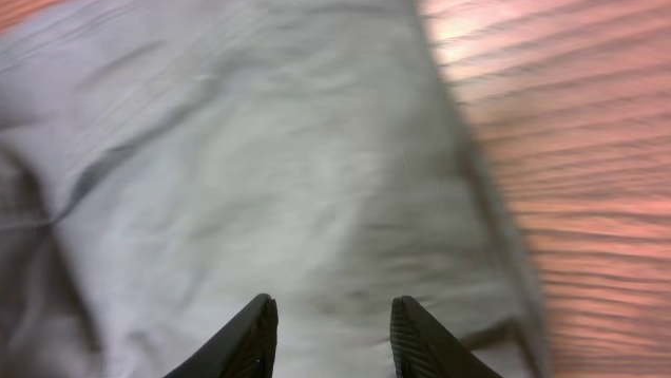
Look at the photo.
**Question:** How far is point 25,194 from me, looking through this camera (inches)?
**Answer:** 10 inches.

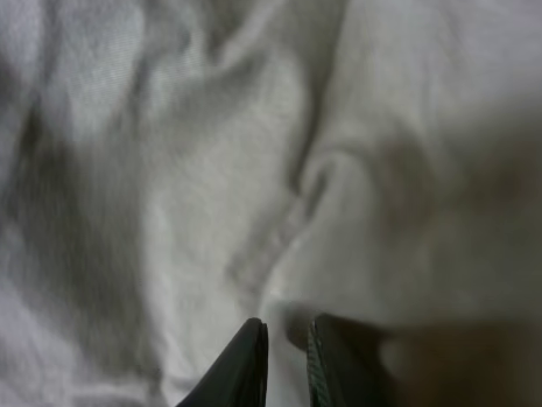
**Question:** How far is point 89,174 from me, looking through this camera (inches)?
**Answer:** 5 inches.

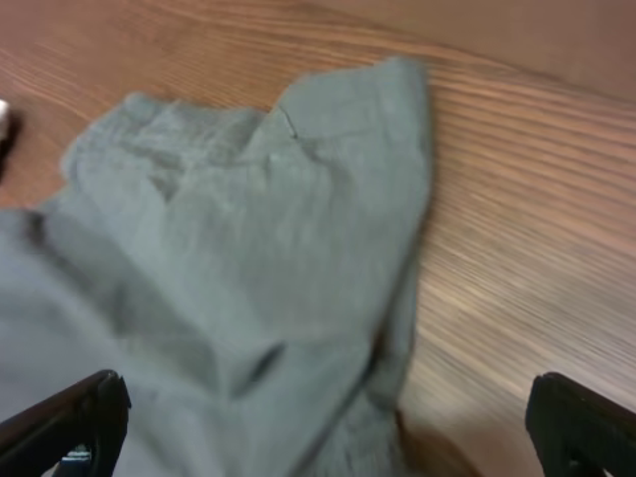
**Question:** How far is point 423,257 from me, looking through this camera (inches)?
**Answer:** 9 inches.

